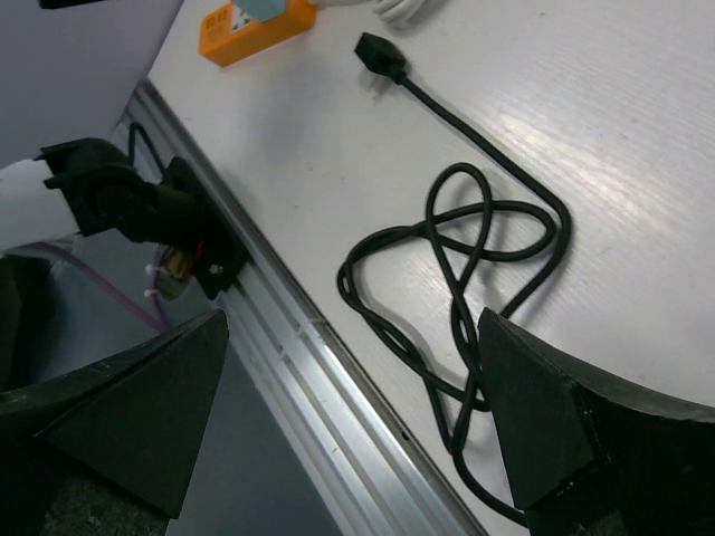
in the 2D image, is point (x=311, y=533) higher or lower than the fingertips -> Lower.
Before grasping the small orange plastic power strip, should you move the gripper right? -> No.
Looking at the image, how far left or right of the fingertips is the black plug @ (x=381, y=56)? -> 1.5 cm right.
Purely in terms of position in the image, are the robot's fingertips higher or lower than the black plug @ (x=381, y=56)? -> Lower.
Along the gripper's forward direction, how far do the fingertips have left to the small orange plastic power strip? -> 40.8 cm.
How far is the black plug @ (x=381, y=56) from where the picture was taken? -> 34.4 cm.
